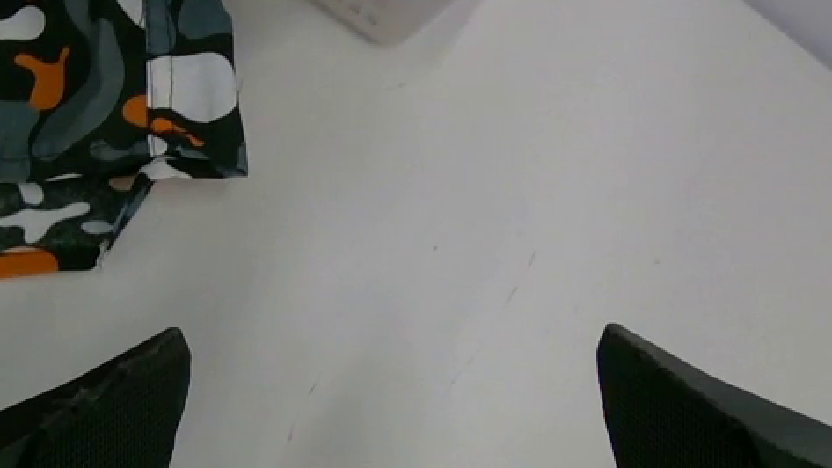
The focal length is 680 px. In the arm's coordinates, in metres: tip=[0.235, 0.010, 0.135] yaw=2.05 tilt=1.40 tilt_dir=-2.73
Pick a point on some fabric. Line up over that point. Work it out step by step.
Fabric: pixel (30, 46)
Going straight down, the gripper lands at: (260, 451)
Error right in the image ≈ -0.110 m
Error up in the image ≈ 0.145 m
Image right, in the arm's axes = (cos(yaw), sin(yaw)) = (cos(2.05), sin(2.05)) = (-0.461, 0.887)
Image up, in the arm's axes = (-sin(yaw), cos(yaw)) = (-0.887, -0.461)
Move = error right · image right + error up · image up = -0.110 · (-0.461, 0.887) + 0.145 · (-0.887, -0.461) = (-0.078, -0.164) m
New position = tip + move = (0.235, 0.010) + (-0.078, -0.164) = (0.157, -0.154) m
Distance to move = √((-0.078)² + (-0.164)²) = 0.182 m
Already lined up (within 0.02 m)? 0.182 ≥ 0.02, so no
